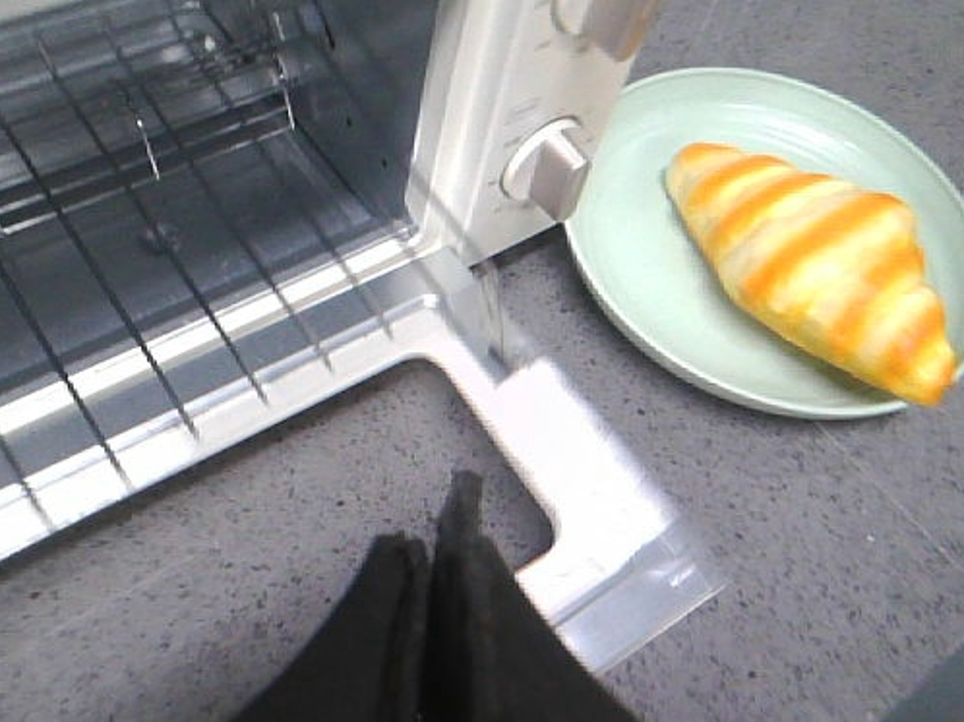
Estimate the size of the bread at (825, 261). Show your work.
True size ≈ 13.4 cm
Edges: (666, 182), (943, 320)
Apparent size = √((943 − 666)² + (320 − 182)²) = 309 px
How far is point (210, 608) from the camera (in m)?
0.325
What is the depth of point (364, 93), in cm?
35.2
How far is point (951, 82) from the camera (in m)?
0.534
